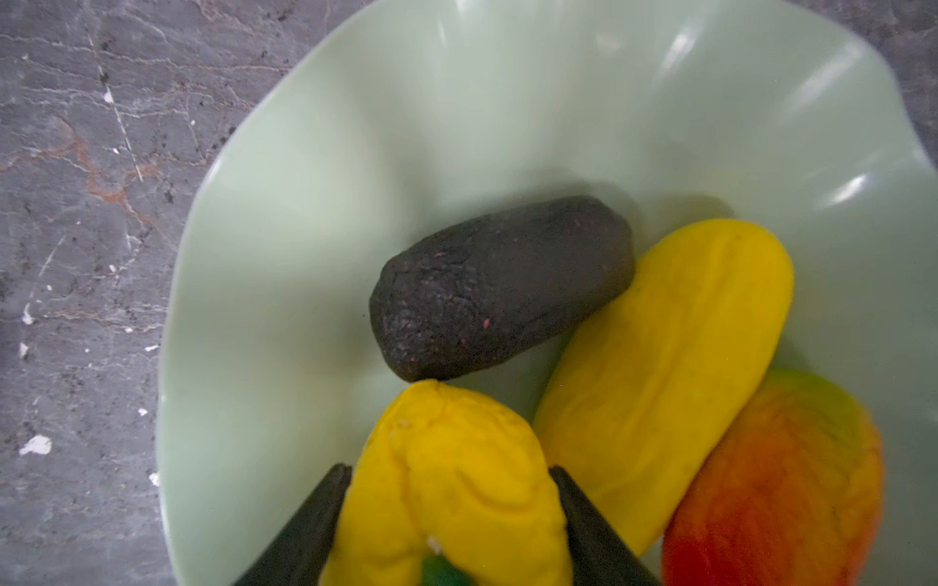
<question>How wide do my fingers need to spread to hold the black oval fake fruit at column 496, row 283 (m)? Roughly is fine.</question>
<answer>0.04 m</answer>
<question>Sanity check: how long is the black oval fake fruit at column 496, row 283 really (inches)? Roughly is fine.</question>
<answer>4 in</answer>
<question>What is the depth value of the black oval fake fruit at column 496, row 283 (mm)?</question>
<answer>96 mm</answer>
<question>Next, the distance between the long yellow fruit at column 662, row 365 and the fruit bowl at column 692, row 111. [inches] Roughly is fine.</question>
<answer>3 in</answer>
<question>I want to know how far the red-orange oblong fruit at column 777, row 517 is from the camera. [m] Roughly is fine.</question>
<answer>0.09 m</answer>
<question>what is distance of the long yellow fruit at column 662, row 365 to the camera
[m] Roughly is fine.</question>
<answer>0.10 m</answer>
